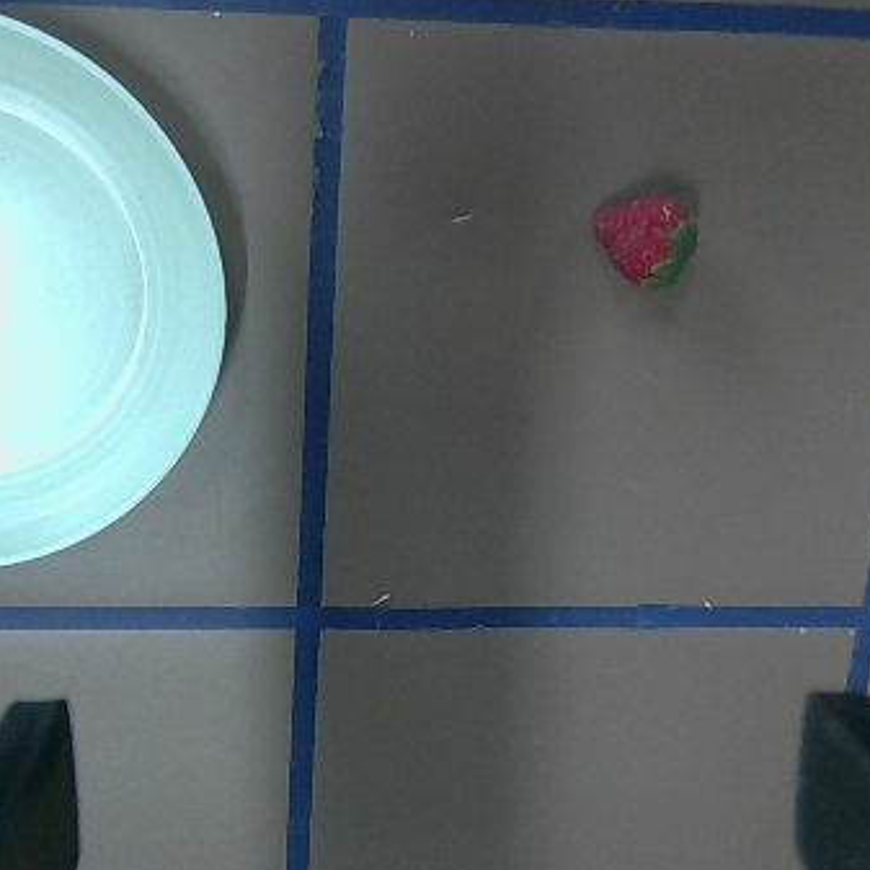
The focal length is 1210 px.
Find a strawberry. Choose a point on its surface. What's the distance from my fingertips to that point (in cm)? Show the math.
Where the fingertips would meet: pixel (435, 721), depth ≈ 15.9 cm
Strawberry: pixel (646, 236), depth ≈ 42.6 cm
Forward = object depth − fingertip depth = 42.6 − 15.9 = 26.7 cm
Right of the fingertips ≈ 9.4 cm
Down from the fingertips ≈ -10.7 cm
Total distance = √(forward² + right² + down²) = √(26.7² + 9.4² + (-10.7)²) = 30.3 cm
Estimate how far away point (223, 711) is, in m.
0.50
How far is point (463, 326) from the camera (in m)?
0.46
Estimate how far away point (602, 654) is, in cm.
50.6
